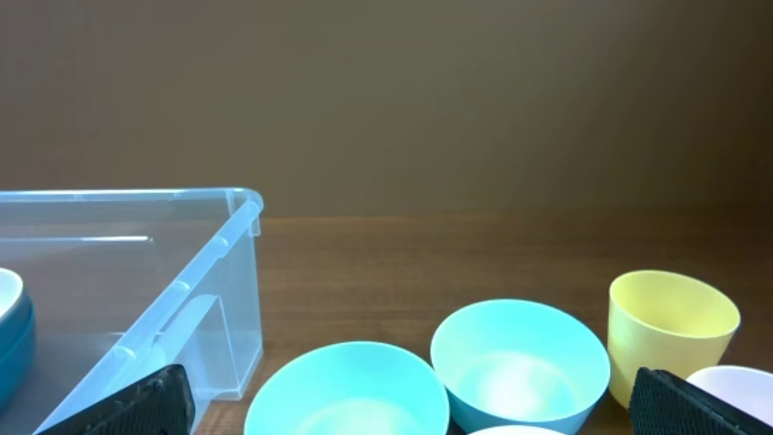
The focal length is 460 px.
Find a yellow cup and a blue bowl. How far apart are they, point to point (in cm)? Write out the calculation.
Yellow cup: pixel (674, 316), depth: about 33.8 cm
Blue bowl: pixel (347, 418), depth: about 31.7 cm
Offset across the image: about 24.7 cm
Depth offset = 33.8 - 31.7 = 2.1 cm
Straight-line distance = sqrt(offset across the image^2 + depth offset^2) = sqrt(24.7^2 + 2.1^2) = 24.8 cm
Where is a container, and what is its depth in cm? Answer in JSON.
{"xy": [130, 258], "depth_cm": 35.6}
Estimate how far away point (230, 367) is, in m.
0.316
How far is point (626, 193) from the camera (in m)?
0.649
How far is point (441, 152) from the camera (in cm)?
60.8
